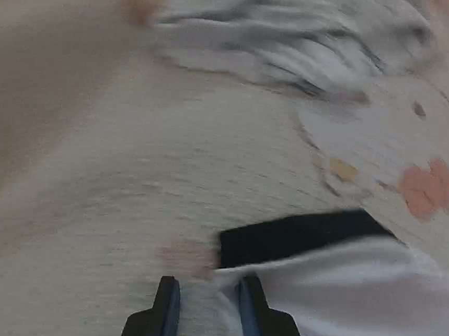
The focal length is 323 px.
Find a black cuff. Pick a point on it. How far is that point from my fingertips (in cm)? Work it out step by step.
Where the fingertips would meet: at (207, 290), depth ≈ 13.1 cm
Black cuff: at (296, 238), depth ≈ 13.1 cm
Ahead = object depth − fingertip depth = 13.1 − 13.1 = 0.0 cm
Right of the fingertips ≈ 3.7 cm
Down from the fingertips ≈ -2.1 cm
Total distance = √(ahead² + right² + down²) = √(0.0² + 3.7² + (-2.1)²) = 4.3 cm
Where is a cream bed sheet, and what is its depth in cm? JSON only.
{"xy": [3, 118], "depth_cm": 14.7}
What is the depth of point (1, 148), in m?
0.144
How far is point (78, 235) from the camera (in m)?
0.134
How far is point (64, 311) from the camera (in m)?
0.123
